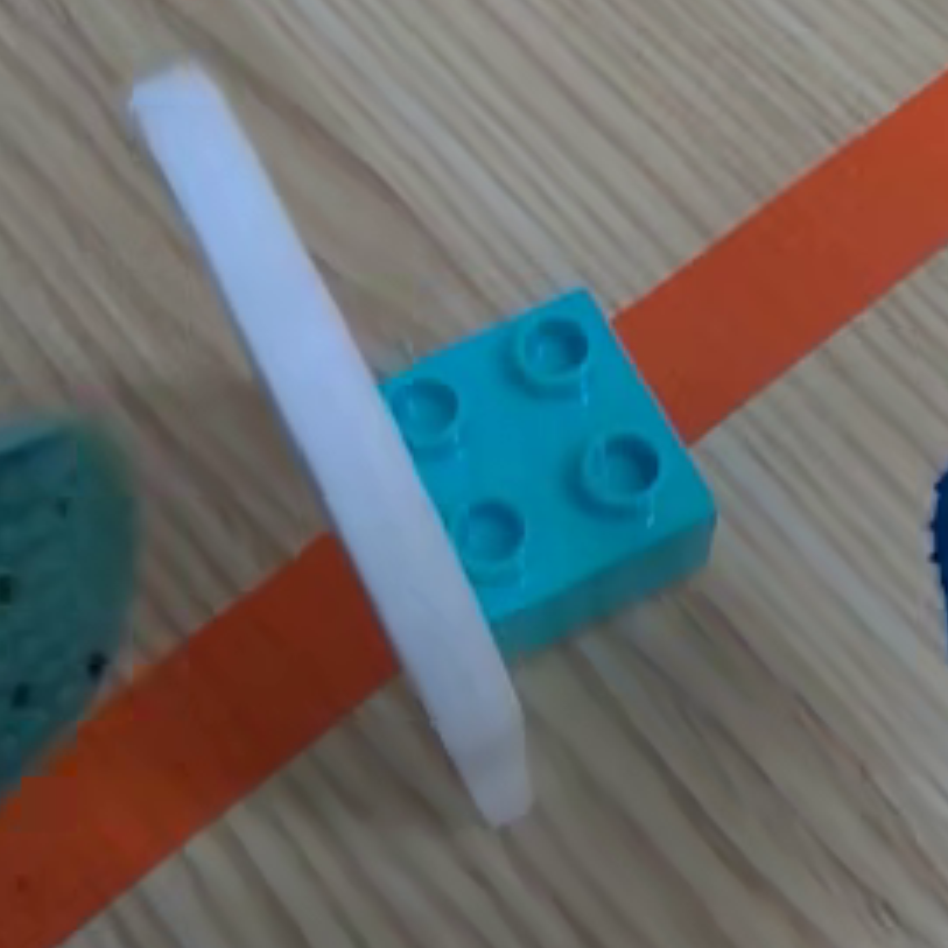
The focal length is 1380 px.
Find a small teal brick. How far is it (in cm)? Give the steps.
Pixel: (557, 474)
Endpoints: (485, 330), (621, 602)
Size in the image = √((621 - 485)² + (602 - 330)²) = 304 px
True size ≈ 3.4 cm
Depth = focal length × true size / size in the image = 1380 × 3.4 / 304 = 15.4 cm
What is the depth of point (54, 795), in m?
0.16
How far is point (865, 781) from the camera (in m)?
0.16
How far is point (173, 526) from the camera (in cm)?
17.1
